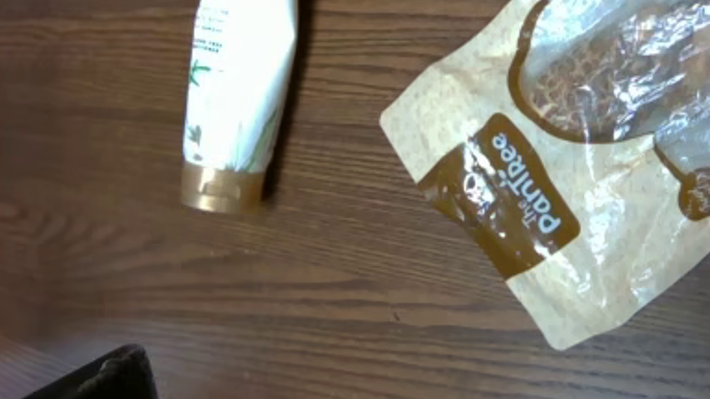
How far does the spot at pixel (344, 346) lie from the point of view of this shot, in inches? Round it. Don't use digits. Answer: Fifteen inches.
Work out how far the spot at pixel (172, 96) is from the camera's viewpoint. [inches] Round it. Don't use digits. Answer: Eighteen inches.
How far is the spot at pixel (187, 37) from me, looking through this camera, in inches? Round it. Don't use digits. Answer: Seventeen inches.
